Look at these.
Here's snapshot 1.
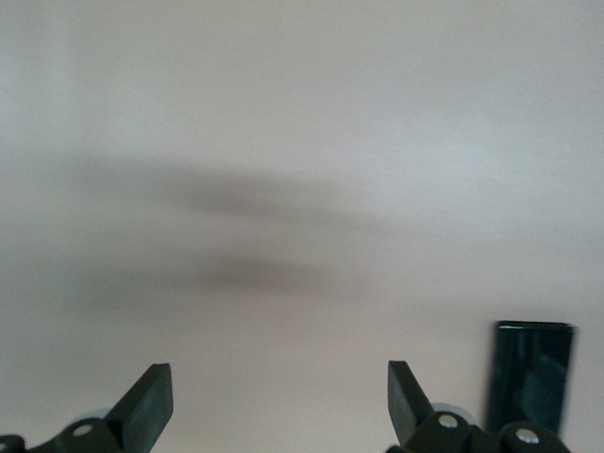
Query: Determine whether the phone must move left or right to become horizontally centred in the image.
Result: left
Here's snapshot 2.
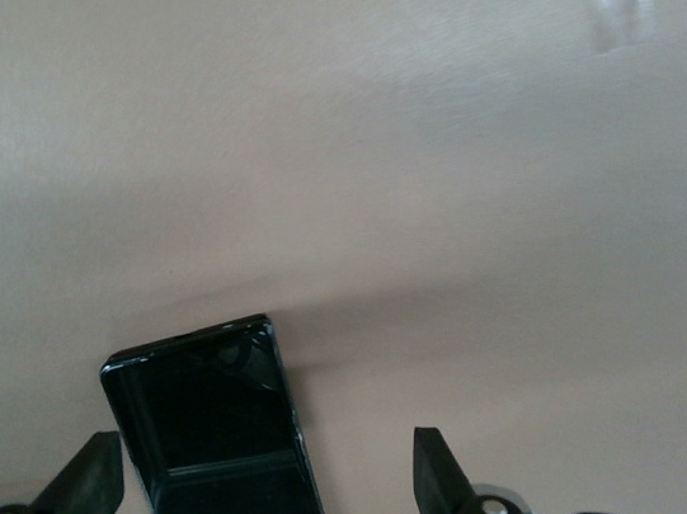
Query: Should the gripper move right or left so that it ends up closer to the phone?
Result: left
